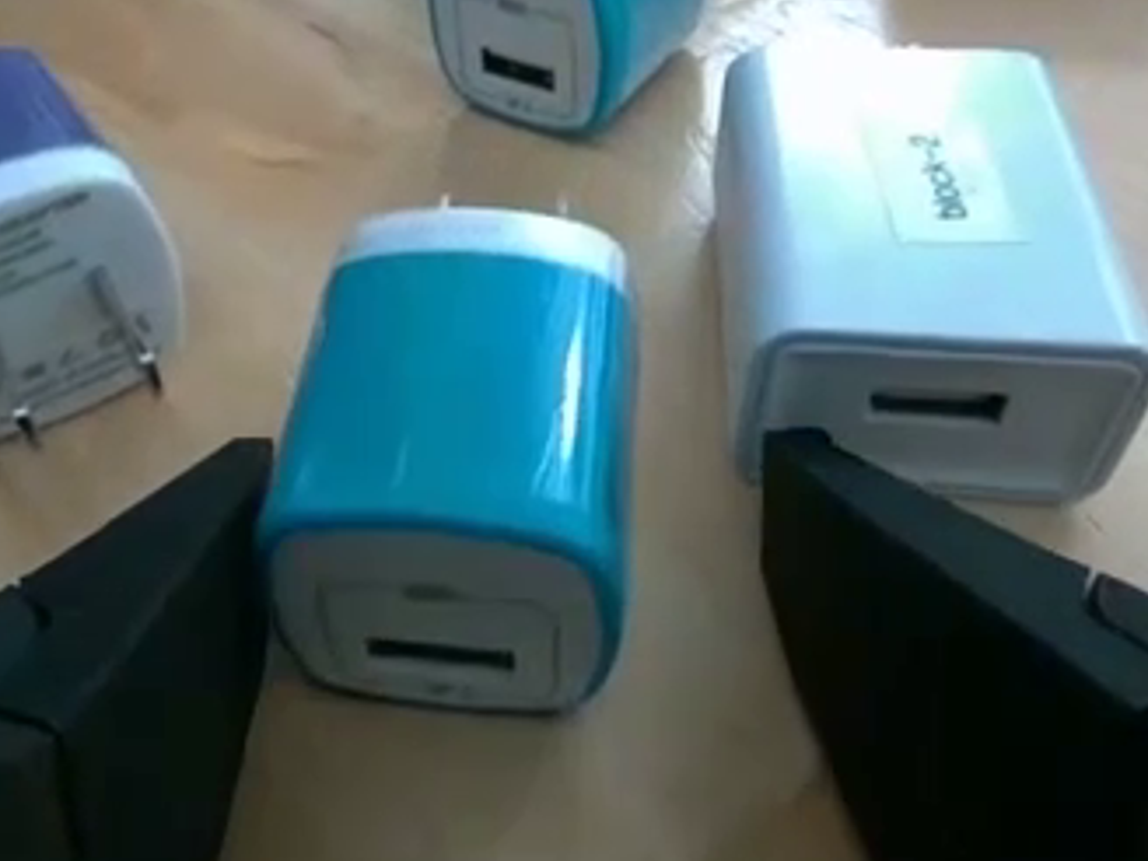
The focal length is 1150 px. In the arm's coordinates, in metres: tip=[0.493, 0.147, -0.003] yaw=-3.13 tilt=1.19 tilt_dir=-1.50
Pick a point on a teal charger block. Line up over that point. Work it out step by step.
Teal charger block: pixel (446, 516)
Spot straight below the gripper: (544, 500)
Error right in the picture ≈ -0.006 m
Error up in the picture ≈ -0.018 m
Picture right, in the arm's axes = (cos(yaw), sin(yaw)) = (cos(-3.13), sin(-3.13)) = (-1.000, -0.012)
Picture up, in the arm's axes = (-sin(yaw), cos(yaw)) = (0.012, -1.000)
Move = error right × picture right + error up × picture up = -0.006 × (-1.000, -0.012) + (-0.018) × (0.012, -1.000) = (0.006, 0.018) m
New position = tip + move = (0.493, 0.147) + (0.006, 0.018) = (0.499, 0.165) m
Distance to move = √(0.006² + 0.018²) = 0.019 m
Already lined up (within 0.02 m)? 0.019 < 0.02, so yes
